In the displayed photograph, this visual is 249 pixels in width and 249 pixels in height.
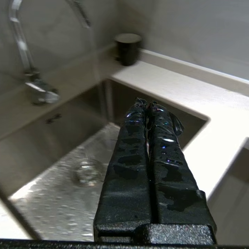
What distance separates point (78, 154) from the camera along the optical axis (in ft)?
2.53

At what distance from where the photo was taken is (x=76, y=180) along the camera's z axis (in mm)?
698

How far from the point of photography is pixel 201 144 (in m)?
0.56

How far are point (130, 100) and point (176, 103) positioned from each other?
0.16m

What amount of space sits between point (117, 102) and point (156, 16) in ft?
1.04

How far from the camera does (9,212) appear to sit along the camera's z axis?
16.31 inches

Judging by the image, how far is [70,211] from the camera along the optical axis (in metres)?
0.61

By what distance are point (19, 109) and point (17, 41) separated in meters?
0.19

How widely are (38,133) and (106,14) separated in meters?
0.49

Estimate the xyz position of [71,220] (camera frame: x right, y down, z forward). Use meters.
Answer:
(-0.139, 0.256, 0.596)

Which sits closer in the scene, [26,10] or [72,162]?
[26,10]

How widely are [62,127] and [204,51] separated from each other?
50.3cm

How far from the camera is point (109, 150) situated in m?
0.79

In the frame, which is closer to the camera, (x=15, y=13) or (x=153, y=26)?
(x=15, y=13)

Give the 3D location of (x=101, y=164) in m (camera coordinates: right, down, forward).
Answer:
(-0.075, 0.132, 0.750)

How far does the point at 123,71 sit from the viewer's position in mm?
833

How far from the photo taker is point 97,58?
2.803ft

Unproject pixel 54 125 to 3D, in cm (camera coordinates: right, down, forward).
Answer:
(-20.6, 0.2, 67.1)

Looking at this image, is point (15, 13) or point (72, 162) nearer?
point (15, 13)

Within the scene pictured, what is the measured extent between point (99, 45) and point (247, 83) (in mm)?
522

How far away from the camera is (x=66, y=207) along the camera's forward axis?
24.60 inches
